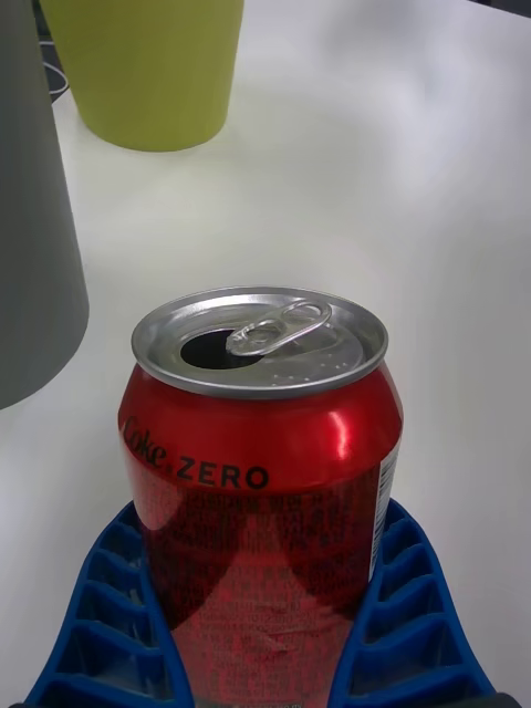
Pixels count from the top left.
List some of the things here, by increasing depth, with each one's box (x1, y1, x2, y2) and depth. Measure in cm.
- gray cylinder: [0, 0, 88, 409], 25.3 cm
- yellow-green cup: [41, 0, 243, 150], 36.7 cm

